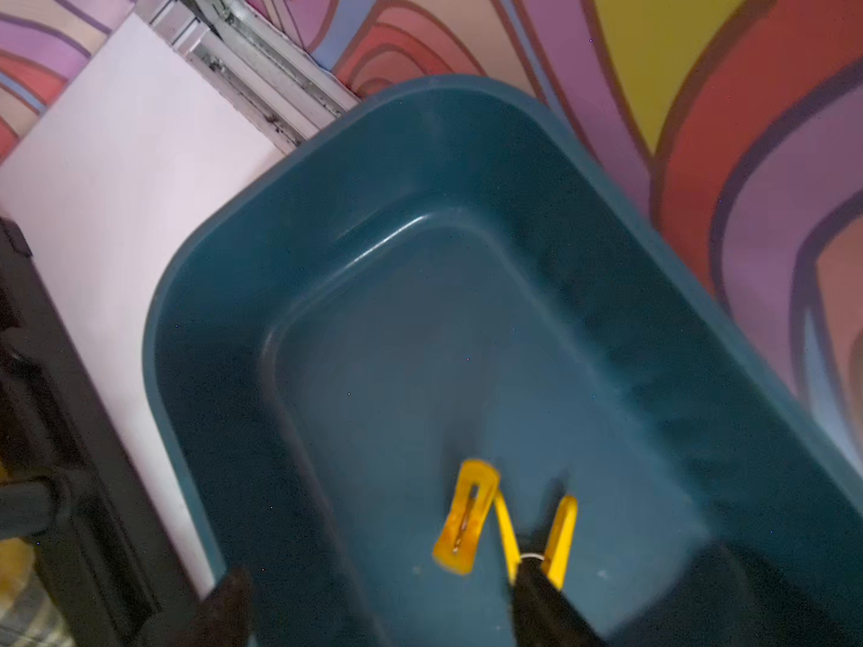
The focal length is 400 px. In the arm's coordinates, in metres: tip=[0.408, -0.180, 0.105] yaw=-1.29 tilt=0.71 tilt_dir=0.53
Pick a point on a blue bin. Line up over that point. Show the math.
Blue bin: pixel (637, 277)
Going straight down, the gripper lands at: (427, 525)
Offset right in the picture ≈ 0.073 m
Offset up in the picture ≈ 0.080 m
Picture right, in the arm's axes = (cos(yaw), sin(yaw)) = (cos(-1.29), sin(-1.29)) = (0.277, -0.961)
Picture up, in the arm's axes = (-sin(yaw), cos(yaw)) = (0.961, 0.277)
Move = offset right × picture right + offset up × picture up = 0.073 × (0.277, -0.961) + 0.080 × (0.961, 0.277) = (0.097, -0.048) m
Goal = tip + move = (0.408, -0.180) + (0.097, -0.048) = (0.505, -0.228) m
Length of the move = √(0.097² + (-0.048)²) = 0.108 m
Already lined up (within 0.02 m)? 0.108 ≥ 0.02, so no
